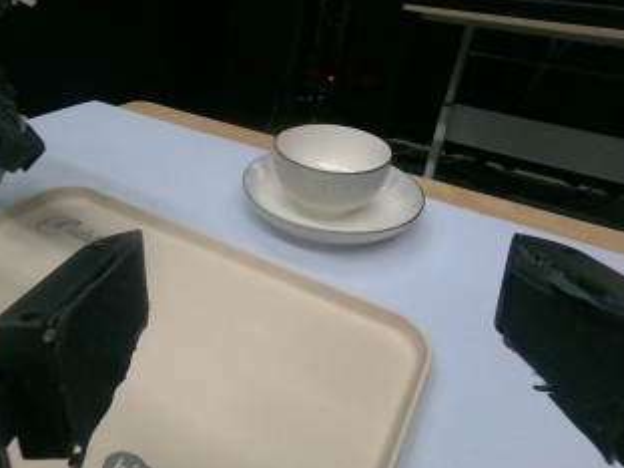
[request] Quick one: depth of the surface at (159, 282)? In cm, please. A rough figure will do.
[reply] Roughly 33 cm.
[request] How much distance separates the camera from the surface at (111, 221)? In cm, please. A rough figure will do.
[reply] Roughly 39 cm from the viewpoint.
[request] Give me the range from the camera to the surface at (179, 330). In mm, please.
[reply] Around 294 mm.
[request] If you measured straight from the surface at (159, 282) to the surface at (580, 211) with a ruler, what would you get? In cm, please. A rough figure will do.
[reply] Estimated: 198 cm.
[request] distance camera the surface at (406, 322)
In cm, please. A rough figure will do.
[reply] Looks like 31 cm.
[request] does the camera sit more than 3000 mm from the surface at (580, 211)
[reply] no
